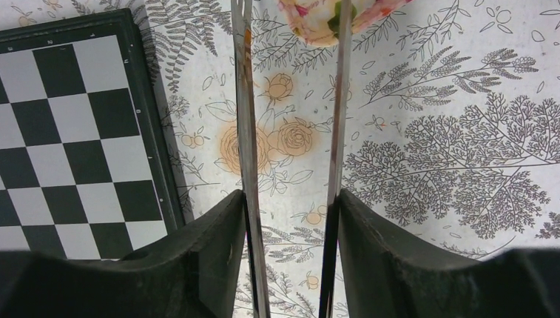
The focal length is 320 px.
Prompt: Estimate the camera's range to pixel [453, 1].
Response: about 19.2 centimeters

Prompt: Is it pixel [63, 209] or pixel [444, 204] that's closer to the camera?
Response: pixel [444, 204]

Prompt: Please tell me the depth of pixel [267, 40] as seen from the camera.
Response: about 22.3 centimeters

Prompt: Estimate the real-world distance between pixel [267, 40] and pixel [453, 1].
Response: about 12.1 centimeters

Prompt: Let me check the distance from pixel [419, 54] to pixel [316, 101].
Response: about 7.5 centimeters

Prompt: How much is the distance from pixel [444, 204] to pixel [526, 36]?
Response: about 12.2 centimeters

